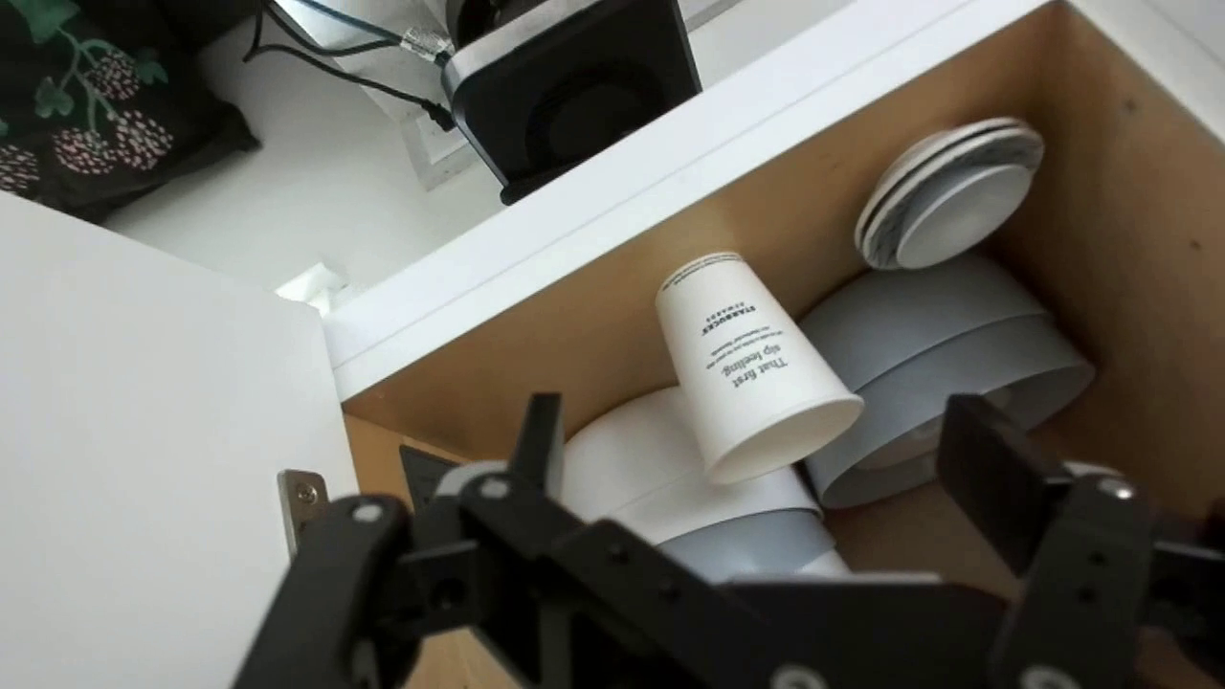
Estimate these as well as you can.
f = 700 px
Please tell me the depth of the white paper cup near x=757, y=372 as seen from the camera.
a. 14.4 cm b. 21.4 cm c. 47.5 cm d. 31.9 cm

d

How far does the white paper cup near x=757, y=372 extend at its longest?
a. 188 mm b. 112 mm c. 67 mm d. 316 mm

b

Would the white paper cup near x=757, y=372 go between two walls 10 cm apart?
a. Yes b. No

a

